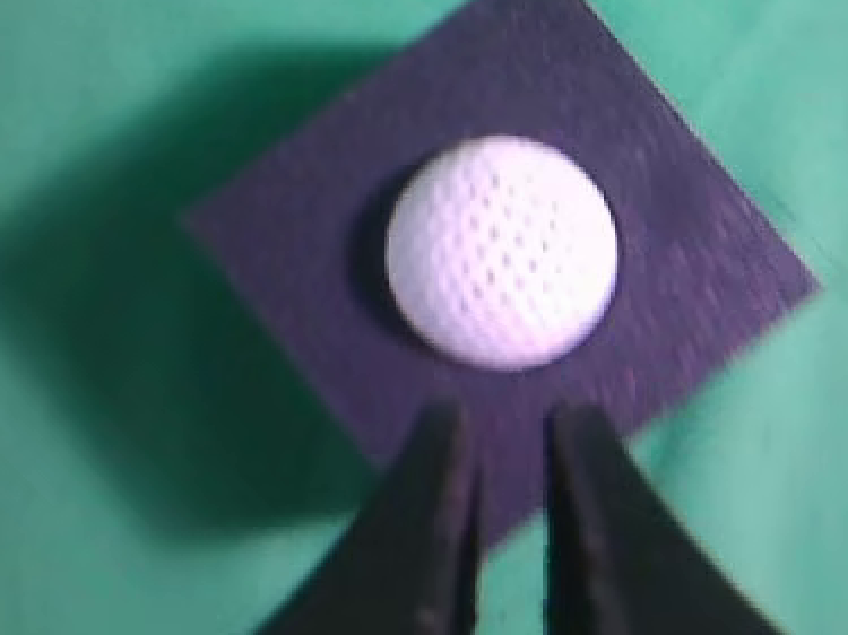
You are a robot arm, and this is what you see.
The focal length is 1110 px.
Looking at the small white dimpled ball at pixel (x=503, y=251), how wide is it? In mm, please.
About 40 mm
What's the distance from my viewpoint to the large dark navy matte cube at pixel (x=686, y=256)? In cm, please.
About 19.7 cm
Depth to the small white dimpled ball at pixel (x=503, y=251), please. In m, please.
About 0.182 m
